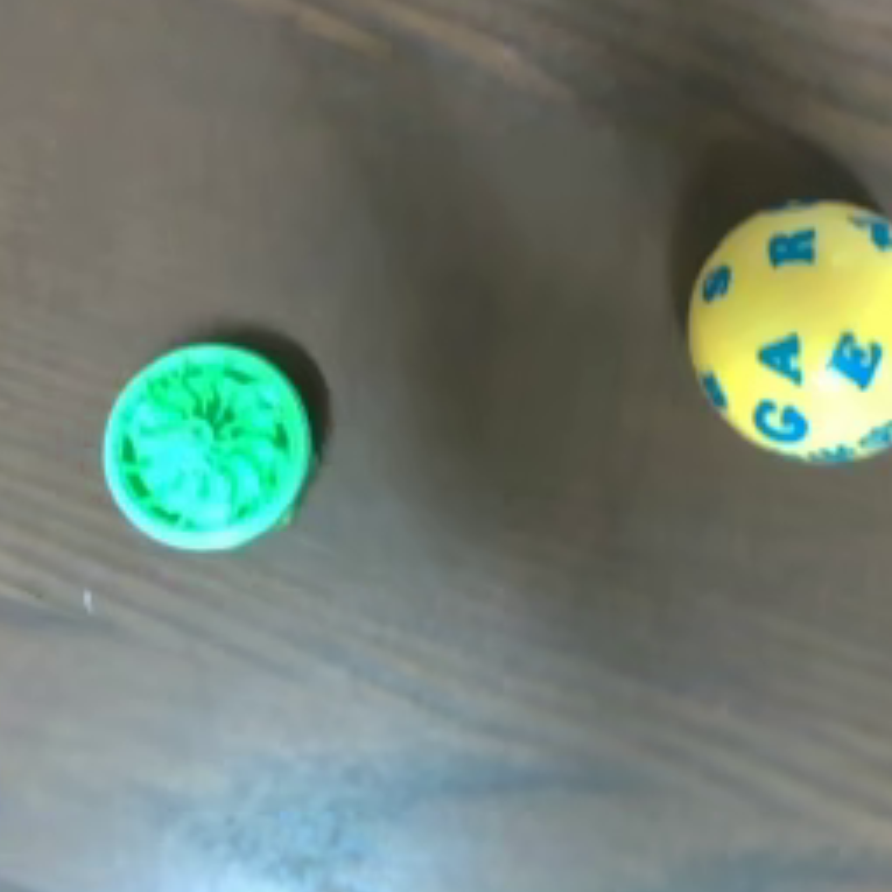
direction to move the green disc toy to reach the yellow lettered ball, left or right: right
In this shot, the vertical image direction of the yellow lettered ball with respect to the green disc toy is up.
